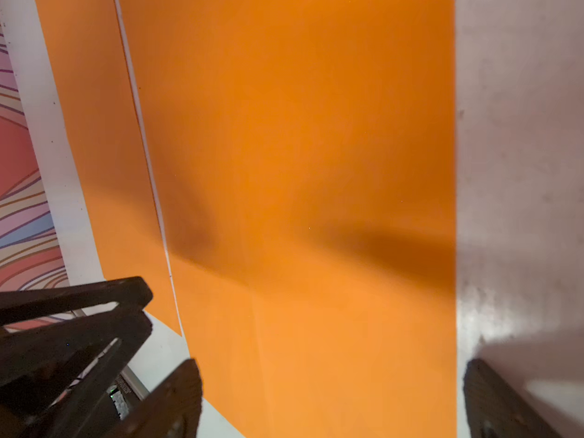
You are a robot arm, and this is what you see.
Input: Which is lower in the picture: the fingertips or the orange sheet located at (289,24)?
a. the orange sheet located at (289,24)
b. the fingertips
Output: b
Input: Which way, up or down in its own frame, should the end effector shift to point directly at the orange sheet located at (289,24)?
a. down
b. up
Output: b
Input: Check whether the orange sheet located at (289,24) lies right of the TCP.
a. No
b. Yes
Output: a
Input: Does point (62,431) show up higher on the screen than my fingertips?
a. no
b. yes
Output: a
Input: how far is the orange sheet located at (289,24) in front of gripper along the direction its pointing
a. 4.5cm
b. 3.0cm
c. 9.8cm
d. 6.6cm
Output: d
